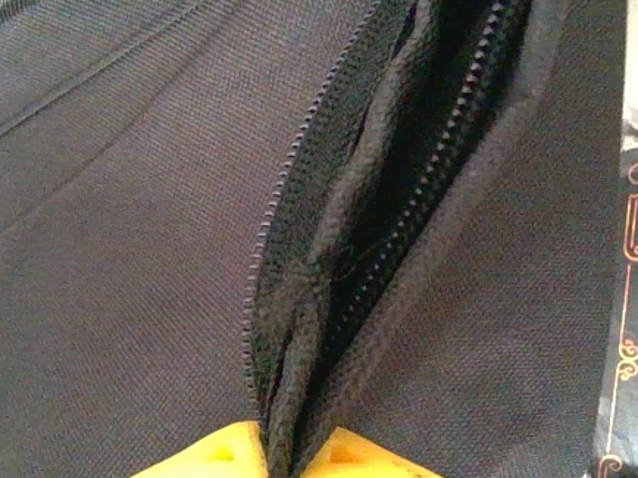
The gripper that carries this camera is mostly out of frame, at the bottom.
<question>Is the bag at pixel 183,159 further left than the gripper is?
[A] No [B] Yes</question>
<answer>[B]</answer>
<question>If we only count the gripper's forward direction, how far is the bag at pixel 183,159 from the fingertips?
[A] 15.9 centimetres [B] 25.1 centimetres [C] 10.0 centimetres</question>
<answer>[A]</answer>
